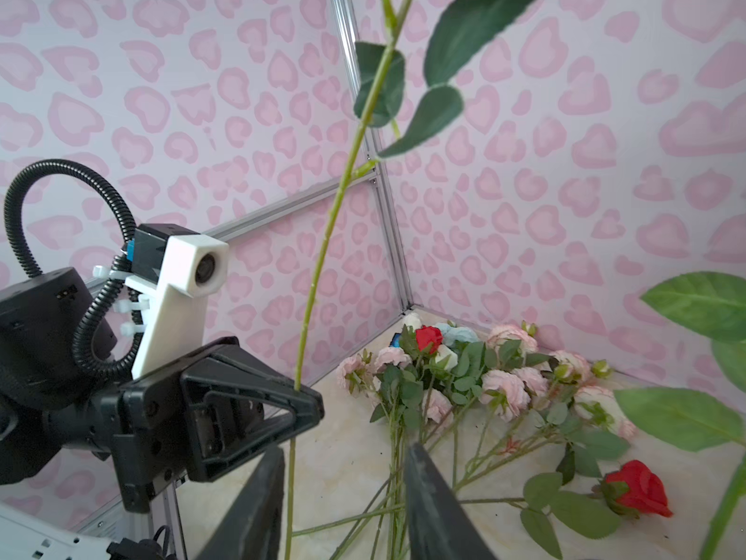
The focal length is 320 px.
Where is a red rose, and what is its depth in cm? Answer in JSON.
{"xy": [644, 496], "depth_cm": 36.5}
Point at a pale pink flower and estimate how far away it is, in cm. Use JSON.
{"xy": [500, 380], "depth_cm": 53.2}
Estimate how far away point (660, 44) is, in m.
0.391
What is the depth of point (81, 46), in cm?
51.5
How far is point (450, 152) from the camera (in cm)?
67.9
